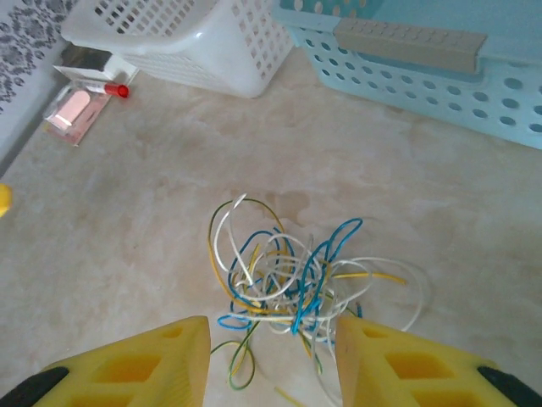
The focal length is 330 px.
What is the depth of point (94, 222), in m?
0.36
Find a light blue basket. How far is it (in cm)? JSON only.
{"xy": [494, 99], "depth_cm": 17.4}
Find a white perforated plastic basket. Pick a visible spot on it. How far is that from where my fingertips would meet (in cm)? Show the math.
Where the fingertips would meet: pixel (273, 333), depth ~ 9.3 cm
White perforated plastic basket: pixel (221, 46), depth ~ 24.1 cm
Ahead = object depth - fingertip depth = 24.1 - 9.3 = 14.8 cm
Right of the fingertips ~ -3.7 cm
Down from the fingertips ~ -15.2 cm
Total distance = sqrt(ahead**2 + right**2 + down**2) = sqrt(14.8**2 + (-3.7)**2 + (-15.2)**2) = 21.5 cm
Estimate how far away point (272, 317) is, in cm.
19.1
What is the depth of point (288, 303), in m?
0.19
